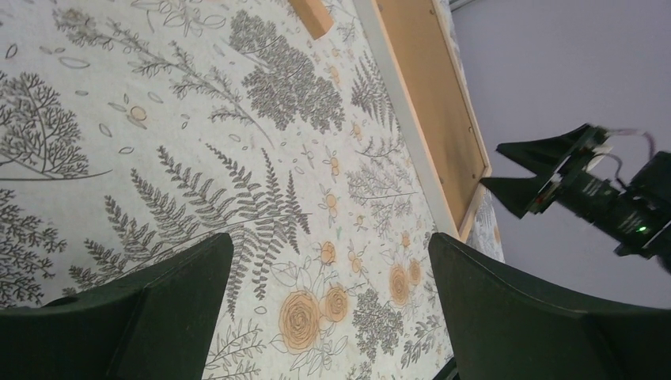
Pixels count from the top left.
[request] Which of these two is further from the camera: point 437,80, point 125,218? Return JSON.
[reply] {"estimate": "point 437,80"}
[request] I'm trying to figure out how much farther back point 563,233 is than point 536,358. Any idea? Report lengths in centimetres. Return JSON.
[reply] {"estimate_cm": 65}
[request] Measure the straight-line distance from point 77,115 to point 536,358. Report lengths in centimetres. Return JSON.
[reply] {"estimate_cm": 19}
